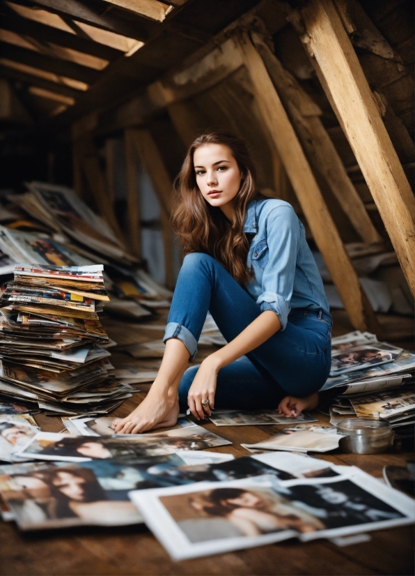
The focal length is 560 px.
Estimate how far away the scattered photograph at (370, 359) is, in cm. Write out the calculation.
Edge pixels: (330, 367), (402, 349)
Physical span ≈ 26.7 cm
Apparent span = √((402 - 330)² + (367 - 349)²) = 74 px
Distance from the camera = focal length × physical span / apparent span = 560 × 26.7 / 74 = 202.1 cm
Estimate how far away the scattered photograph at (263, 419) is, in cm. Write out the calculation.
Edge pixels: (209, 419), (317, 419)
Physical span ≈ 33.7 cm
Apparent span = 317 - 209 = 108 px
Distance from the camera = focal length × physical span / apparent span = 560 × 33.7 / 108 = 174.7 cm
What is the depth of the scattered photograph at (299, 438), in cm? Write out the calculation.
Edge pixels: (241, 444), (339, 444)
Physical span ≈ 25.9 cm
Apparent span = 339 - 241 = 98 px
Distance from the camera = focal length × physical span / apparent span = 560 × 25.9 / 98 = 148.0 cm
